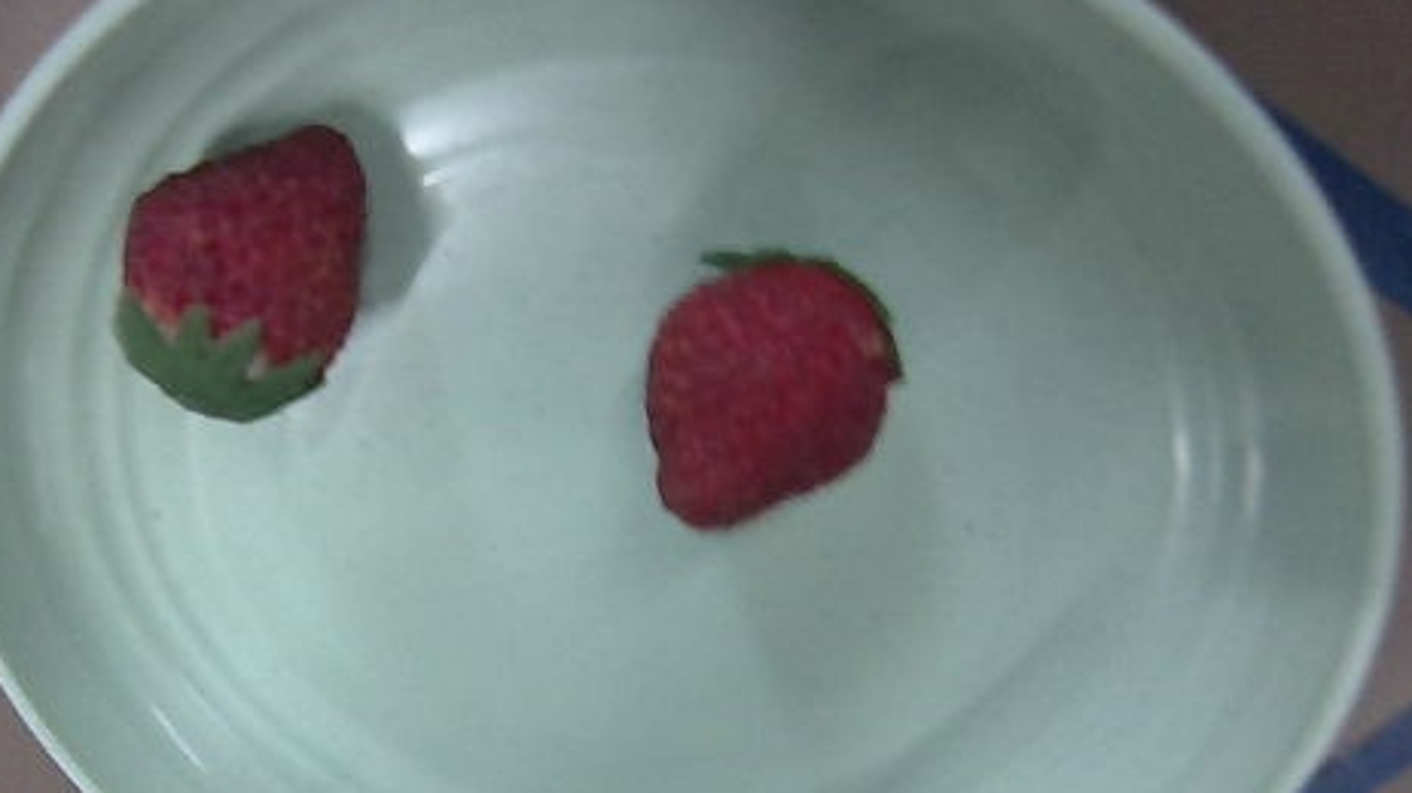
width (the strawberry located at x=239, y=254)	0.029 m
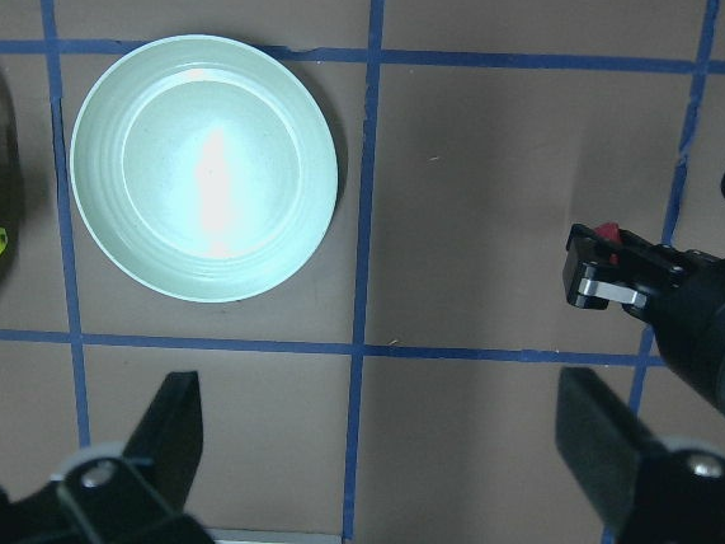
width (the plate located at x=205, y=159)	0.194 m
